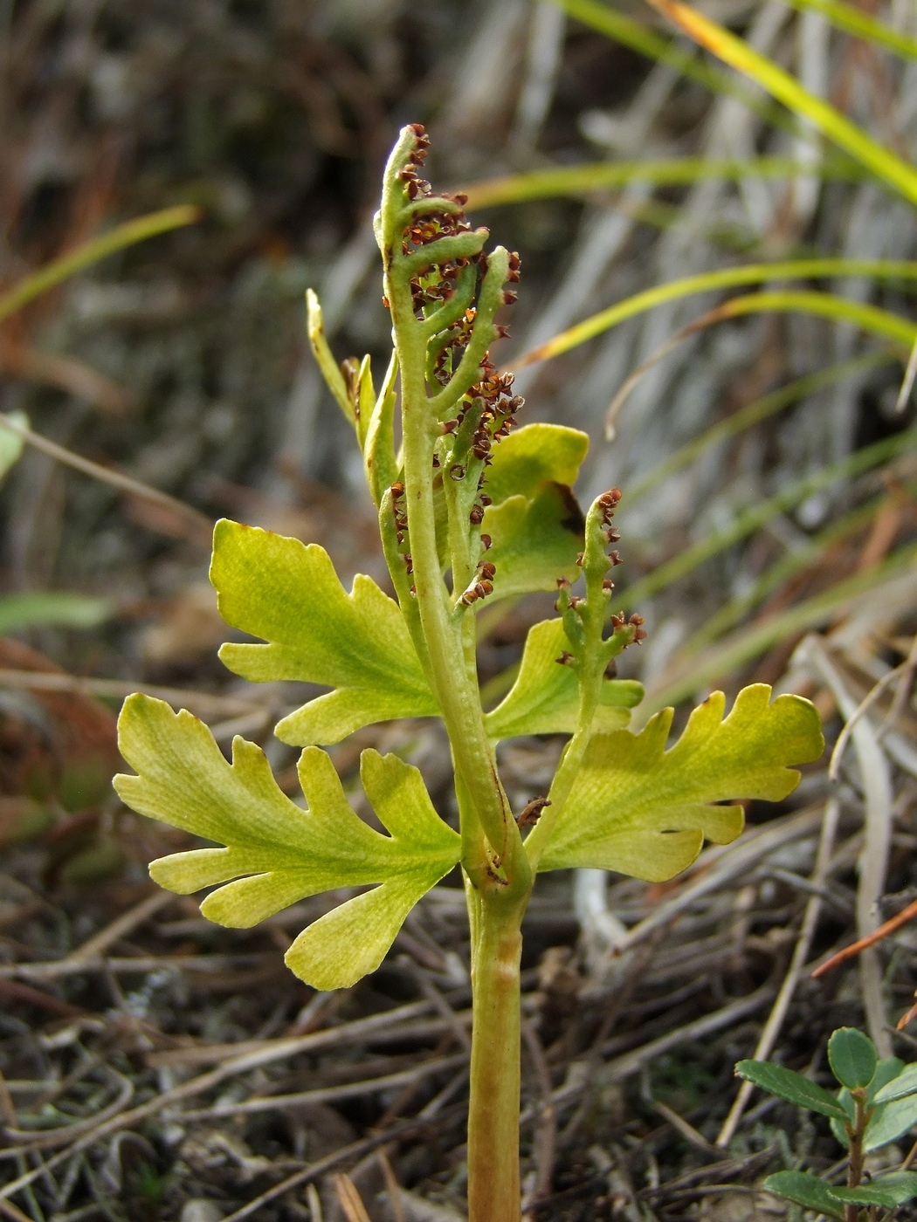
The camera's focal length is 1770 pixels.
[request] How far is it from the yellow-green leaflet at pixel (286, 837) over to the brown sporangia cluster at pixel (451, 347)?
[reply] 2.3 centimeters.
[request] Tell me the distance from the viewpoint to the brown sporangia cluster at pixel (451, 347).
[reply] 7.9 centimeters.
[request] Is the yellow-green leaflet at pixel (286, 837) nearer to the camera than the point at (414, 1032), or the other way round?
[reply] The yellow-green leaflet at pixel (286, 837).
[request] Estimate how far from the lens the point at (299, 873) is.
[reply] 7.9 centimeters.
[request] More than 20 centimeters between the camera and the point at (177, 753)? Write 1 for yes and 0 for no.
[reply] 0
